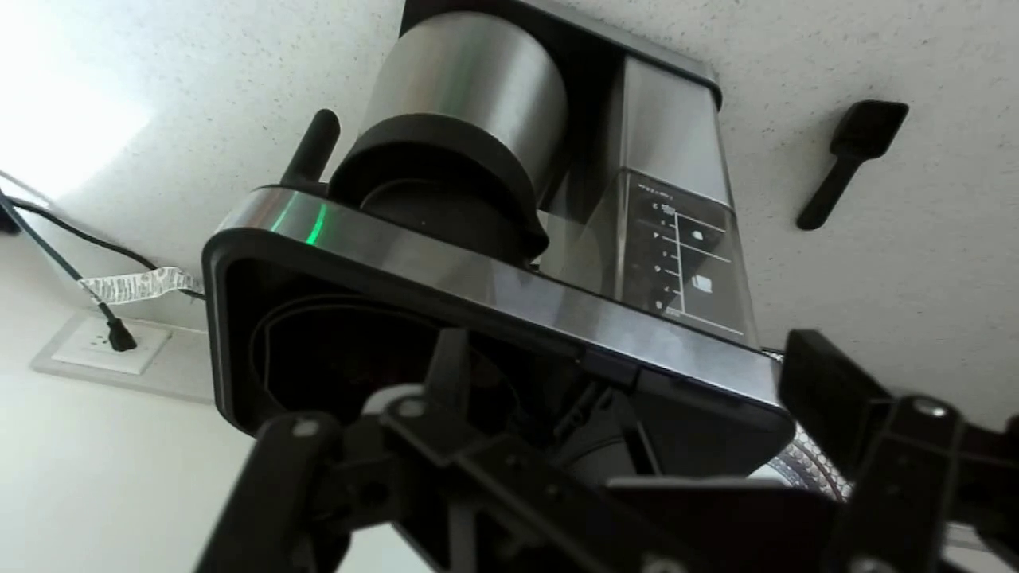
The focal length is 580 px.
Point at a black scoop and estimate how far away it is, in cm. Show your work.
Location: (853, 150)
Endpoints: (811, 230), (882, 101)
Size in pixels = sqrt((882 - 811)^2 + (230 - 101)^2) = 147 px
Physical size ≈ 13.3 cm
Depth = focal length * physical size / size in pixels = 580 * 13.3 / 147 = 52.5 cm
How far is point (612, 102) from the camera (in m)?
0.426
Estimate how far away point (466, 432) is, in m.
0.105
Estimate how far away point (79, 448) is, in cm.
75.5
